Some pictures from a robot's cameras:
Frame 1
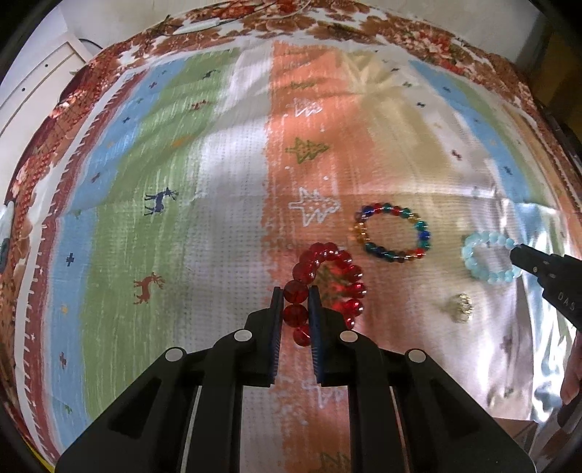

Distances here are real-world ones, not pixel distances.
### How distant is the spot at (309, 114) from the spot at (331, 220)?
I get 0.142 m.

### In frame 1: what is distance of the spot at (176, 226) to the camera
The camera is 0.172 m from the spot at (176, 226).

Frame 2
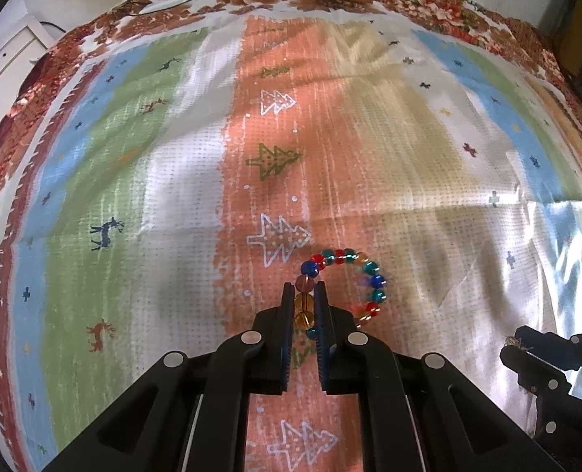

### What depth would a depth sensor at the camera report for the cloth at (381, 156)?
I'd say 0.189 m.

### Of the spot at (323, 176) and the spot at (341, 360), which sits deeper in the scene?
The spot at (323, 176) is further away.

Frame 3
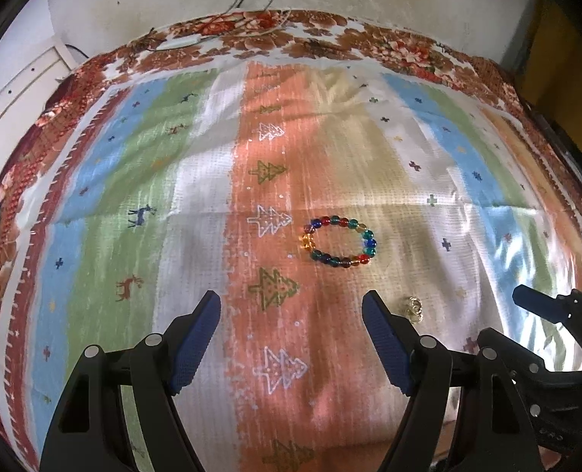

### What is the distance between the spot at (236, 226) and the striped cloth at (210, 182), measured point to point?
About 0.067 m.

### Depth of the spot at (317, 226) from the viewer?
Looks like 0.227 m.

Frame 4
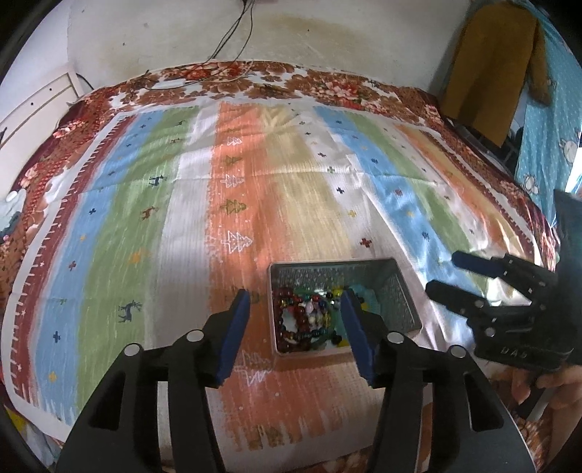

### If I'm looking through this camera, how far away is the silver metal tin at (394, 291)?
The depth is 0.228 m.

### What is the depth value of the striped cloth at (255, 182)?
Roughly 0.379 m from the viewpoint.

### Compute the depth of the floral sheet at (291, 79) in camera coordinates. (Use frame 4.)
Close to 0.774 m.

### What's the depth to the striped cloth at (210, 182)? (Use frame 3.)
0.246 m.

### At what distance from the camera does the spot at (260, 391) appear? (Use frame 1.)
It's about 0.124 m away.

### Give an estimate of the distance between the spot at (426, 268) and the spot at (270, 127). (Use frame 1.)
Looks like 0.207 m.

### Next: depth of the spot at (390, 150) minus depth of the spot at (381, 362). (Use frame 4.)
The spot at (390, 150) is 0.501 m farther back.

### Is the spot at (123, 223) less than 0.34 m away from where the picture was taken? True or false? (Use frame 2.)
true

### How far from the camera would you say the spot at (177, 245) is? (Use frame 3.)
About 0.208 m from the camera.

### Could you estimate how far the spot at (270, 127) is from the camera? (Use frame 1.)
0.218 m, roughly.

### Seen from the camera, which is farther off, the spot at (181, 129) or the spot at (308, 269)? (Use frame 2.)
My answer is the spot at (181, 129).

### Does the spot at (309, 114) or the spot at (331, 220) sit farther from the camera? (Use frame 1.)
The spot at (309, 114), I'd say.

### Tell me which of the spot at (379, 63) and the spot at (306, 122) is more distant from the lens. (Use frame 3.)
The spot at (379, 63) is more distant.

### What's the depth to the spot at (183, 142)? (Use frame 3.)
0.282 m from the camera.

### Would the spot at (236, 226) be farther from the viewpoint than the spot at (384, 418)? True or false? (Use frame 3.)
true

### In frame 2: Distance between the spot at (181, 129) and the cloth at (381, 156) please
roughly 0.182 m

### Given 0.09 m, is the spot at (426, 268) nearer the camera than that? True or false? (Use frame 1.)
false

